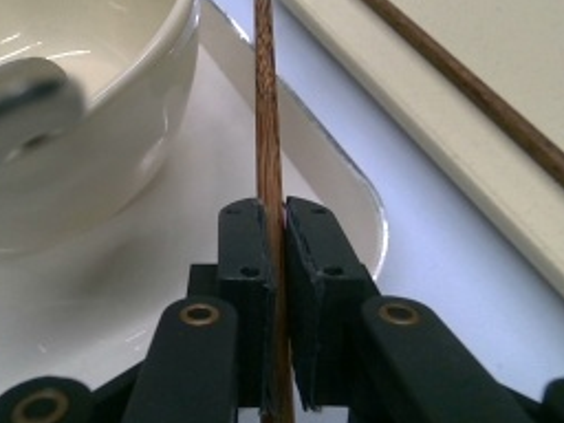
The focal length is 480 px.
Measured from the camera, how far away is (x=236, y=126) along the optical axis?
0.552 feet

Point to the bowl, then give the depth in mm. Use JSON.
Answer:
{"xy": [120, 113], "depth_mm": 95}

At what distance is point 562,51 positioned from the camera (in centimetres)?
18.6

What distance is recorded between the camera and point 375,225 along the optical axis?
0.441 ft

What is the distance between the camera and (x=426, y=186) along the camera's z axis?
159mm

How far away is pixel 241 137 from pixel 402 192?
56 mm

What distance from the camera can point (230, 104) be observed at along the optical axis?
0.569ft

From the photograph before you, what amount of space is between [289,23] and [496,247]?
0.117 metres

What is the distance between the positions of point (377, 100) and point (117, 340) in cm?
11.6

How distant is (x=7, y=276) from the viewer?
0.139m

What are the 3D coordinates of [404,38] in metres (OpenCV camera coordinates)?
(0.046, -0.066, 0.189)

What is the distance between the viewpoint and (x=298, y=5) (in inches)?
7.44

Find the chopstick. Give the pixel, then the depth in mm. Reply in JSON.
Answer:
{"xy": [265, 113], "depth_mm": 121}

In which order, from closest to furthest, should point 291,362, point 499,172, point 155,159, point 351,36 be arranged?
point 291,362
point 155,159
point 499,172
point 351,36

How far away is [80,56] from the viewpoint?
0.540 ft

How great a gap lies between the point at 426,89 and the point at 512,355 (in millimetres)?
92

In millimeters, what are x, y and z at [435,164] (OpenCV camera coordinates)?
(49, -15, 163)

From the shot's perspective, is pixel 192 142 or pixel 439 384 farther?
pixel 192 142

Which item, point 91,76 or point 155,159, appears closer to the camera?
point 155,159
